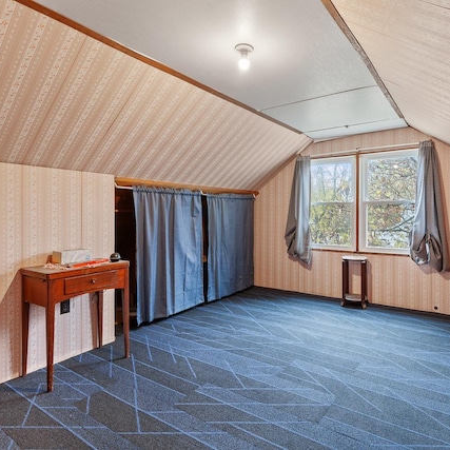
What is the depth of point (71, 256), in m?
2.713
